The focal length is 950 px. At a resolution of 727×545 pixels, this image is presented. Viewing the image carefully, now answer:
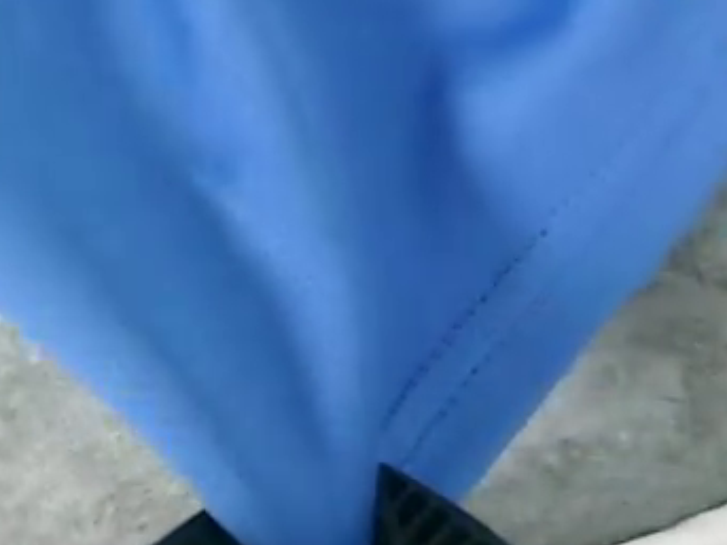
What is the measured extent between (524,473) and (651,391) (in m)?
0.032

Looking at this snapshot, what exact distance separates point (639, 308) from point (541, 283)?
0.102 ft

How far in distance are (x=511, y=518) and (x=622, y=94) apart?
3.75 inches

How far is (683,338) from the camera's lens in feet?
0.608

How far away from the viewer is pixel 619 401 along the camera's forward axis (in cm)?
19.1

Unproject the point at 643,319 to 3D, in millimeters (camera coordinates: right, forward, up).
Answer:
(55, 184, -9)

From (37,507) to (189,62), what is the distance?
0.109 metres

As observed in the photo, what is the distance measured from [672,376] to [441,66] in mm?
79

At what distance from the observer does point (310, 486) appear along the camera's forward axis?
0.405 feet

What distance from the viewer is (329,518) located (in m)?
0.122

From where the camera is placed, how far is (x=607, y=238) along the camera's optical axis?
163 mm

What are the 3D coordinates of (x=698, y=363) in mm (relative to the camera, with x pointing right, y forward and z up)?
(67, 187, -18)

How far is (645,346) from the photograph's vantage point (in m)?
0.186

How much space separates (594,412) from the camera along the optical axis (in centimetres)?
19.2

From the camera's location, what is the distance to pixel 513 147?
0.524ft

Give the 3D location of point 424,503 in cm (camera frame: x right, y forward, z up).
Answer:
(0.8, 12.0, -2.9)

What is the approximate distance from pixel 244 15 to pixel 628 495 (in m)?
0.124

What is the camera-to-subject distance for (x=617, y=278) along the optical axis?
16.6cm
